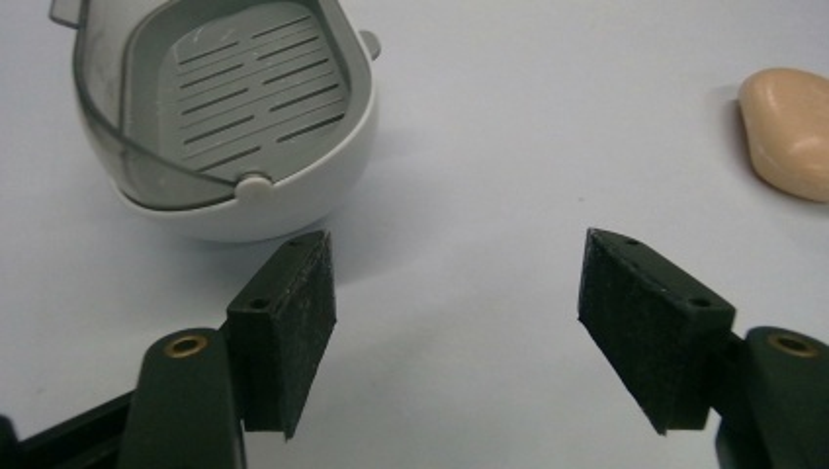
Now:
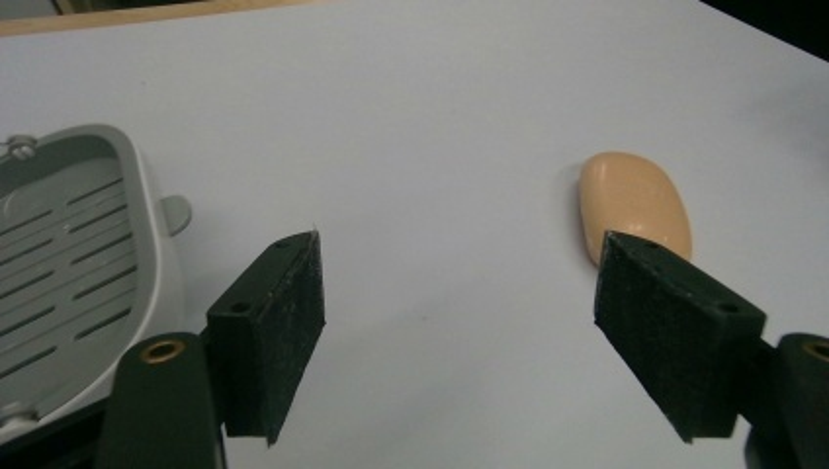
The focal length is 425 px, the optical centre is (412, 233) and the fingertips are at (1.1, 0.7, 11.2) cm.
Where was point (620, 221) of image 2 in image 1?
[797, 139]
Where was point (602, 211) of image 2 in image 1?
[775, 131]
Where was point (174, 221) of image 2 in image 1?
[371, 48]
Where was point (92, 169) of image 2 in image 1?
[274, 10]
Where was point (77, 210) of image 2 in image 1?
[263, 41]
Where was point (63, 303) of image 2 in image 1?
[261, 113]
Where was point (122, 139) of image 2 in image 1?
out of view
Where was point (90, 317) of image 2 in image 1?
[292, 124]
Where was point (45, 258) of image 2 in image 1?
[239, 78]
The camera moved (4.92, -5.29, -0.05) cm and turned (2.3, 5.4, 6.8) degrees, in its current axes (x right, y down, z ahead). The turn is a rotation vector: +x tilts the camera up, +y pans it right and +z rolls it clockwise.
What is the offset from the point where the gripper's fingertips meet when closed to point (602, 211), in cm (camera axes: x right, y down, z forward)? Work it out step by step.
Match in image 1: (775, 131)
Lens distortion: small
With the camera's turn undone = (775, 131) rotated by (-2.3, -5.4, -6.8) degrees = (696, 119)
Shift in x = 696 - 602 = 94 px
Pixels from centre = 696 - 412 = 284 px
Depth = (focal length · move right - pixels from centre · move ahead) / shift = (425 · 4.92 - 284 · (-0.05)) / 94 = (2091 - (-14.2)) / 94 = 2105.2 / 94 = 22.4 cm
Right of the camera = (x - centre x) · depth / focal length = (602 - 412) · 22.4 / 425 = 10.0 cm
Down from the camera = (y - centre y) · depth / focal length = (211 - 233) · 22.4 / 425 = -1.2 cm
Offset = (right, down, depth) - fingertips = (10.0, -1.2, 22.4) - (1.1, 0.7, 11.2) = (8.9, -1.9, 11.2) cm
Between the fingers? no
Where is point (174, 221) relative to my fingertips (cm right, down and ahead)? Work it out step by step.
Match in image 1: (371, 48)
Lens distortion: small
With the camera's turn undone = (371, 48) rotated by (-2.3, -5.4, -6.8) degrees = (310, 74)
Shift in y = 74 - 221 = -147 px
Pixels from centre = 74 - 233 = -159 px
Depth = (focal length · move down - pixels from centre · move ahead) / shift = (425 · (-5.29) - (-159) · (-0.05)) / (-147) = (-2248.25 - 7.95) / (-147) = -2256.2 / (-147) = 15.3 cm
Right of the camera = (x - centre x) · depth / focal length = (174 - 412) · 15.3 / 425 = -8.6 cm
Down from the camera = (y - centre y) · depth / focal length = (221 - 233) · 15.3 / 425 = -0.4 cm
Offset = (right, down, depth) - fingertips = (-8.6, -0.4, 15.3) - (1.1, 0.7, 11.2) = (-9.7, -1.1, 4.1) cm
Between the fingers? no
